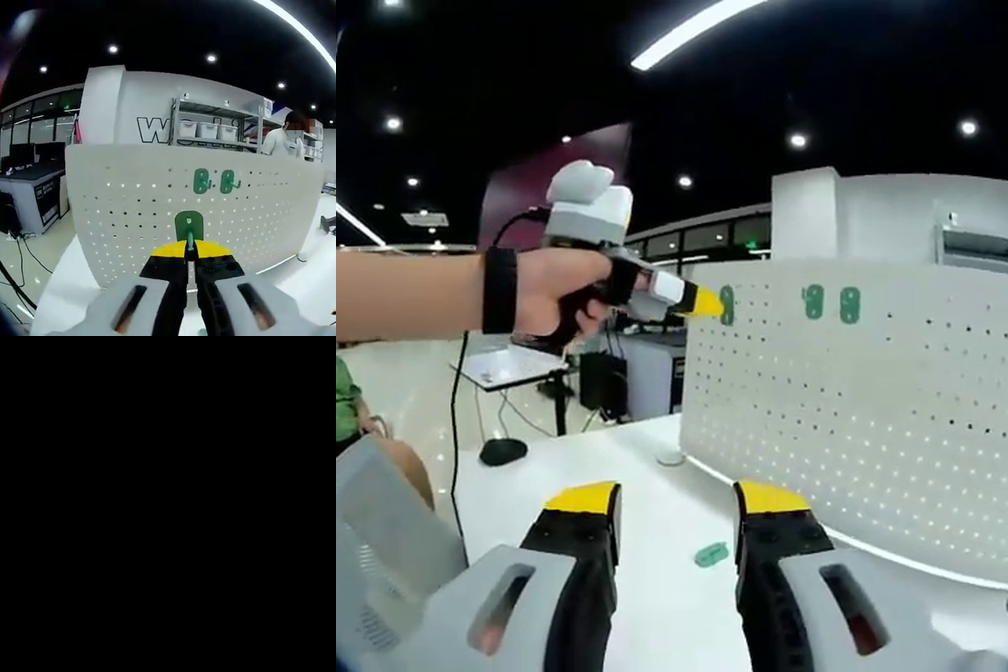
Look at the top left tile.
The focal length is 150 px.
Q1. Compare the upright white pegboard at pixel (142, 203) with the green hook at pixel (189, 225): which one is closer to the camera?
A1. green hook

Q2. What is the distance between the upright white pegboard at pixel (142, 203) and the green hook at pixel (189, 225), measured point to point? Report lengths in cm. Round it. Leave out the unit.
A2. 14

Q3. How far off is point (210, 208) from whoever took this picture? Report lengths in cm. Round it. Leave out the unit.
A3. 26

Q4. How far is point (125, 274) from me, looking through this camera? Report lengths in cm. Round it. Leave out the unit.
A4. 27

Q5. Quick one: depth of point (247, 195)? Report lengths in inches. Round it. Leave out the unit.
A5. 10

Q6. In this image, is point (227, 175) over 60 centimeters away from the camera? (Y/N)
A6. N

